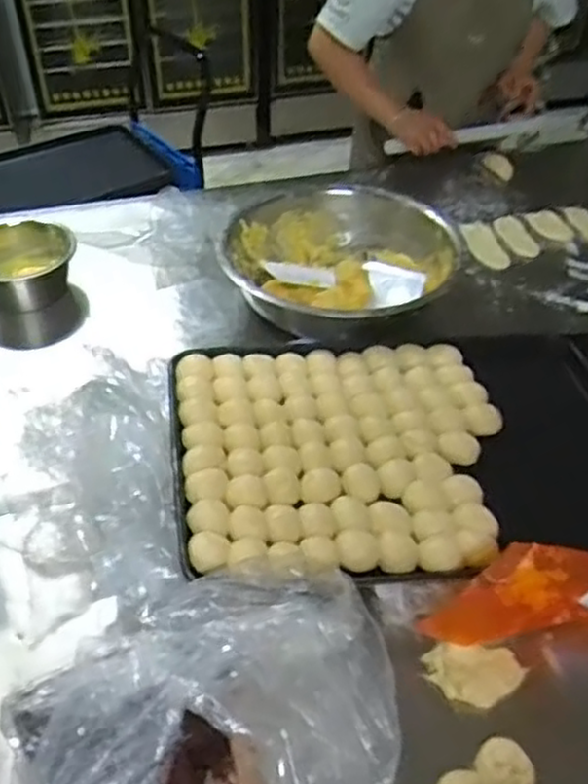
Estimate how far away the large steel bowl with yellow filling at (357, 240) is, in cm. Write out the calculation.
Edge pixels: (217, 259), (462, 259)
Actual size ≈ 39.9 cm
Size in pixels = 462 − 217 = 245 px
Focal length ≈ 730 px
Distance from the camera = focal length × actual size ÷ size in pixels = 730 × 39.9 ÷ 245 = 118.9 cm
